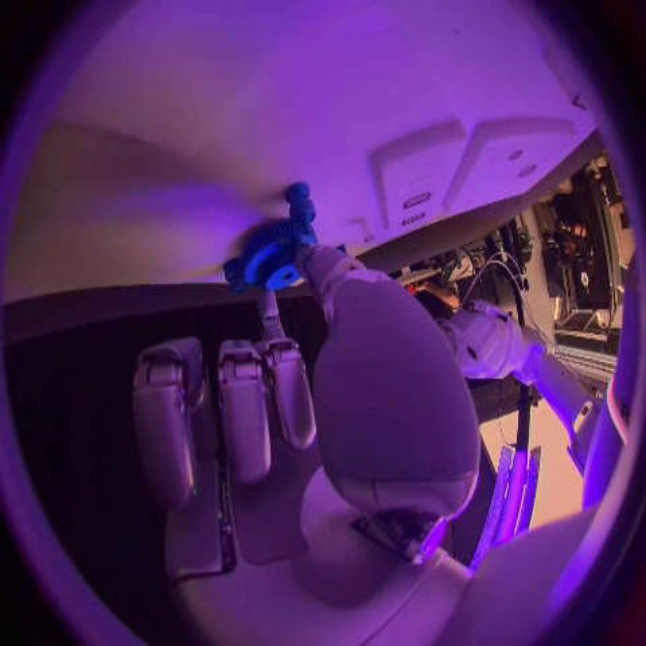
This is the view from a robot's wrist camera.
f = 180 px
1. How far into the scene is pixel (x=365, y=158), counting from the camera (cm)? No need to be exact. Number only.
8
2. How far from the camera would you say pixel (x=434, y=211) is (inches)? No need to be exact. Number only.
6
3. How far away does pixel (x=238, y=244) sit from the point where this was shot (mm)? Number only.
116
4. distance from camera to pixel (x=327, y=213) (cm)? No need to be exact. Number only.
12
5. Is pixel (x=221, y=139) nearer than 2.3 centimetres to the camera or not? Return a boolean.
False
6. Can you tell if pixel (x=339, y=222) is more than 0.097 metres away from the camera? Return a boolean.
True
